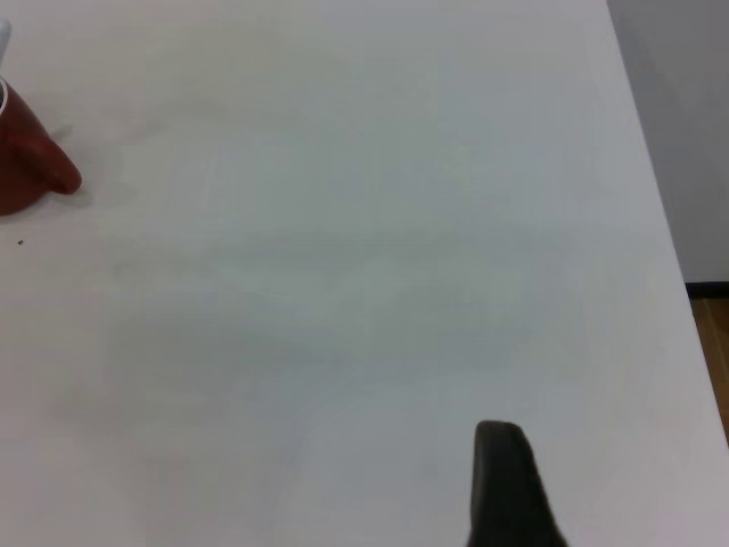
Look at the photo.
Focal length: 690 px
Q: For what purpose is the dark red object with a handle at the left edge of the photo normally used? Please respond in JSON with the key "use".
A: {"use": "holding and drinking beverages"}
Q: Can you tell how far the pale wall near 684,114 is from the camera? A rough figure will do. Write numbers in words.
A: seven hundred ninety-three millimetres
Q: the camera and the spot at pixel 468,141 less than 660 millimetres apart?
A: yes
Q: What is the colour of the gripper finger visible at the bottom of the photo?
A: Black
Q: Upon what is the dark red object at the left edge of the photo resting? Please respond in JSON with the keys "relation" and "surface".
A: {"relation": "on", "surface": "white tabletop"}
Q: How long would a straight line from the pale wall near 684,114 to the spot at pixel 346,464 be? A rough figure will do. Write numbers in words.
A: six hundred thirty millimetres
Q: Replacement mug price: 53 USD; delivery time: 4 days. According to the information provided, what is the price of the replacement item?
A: 53 USD
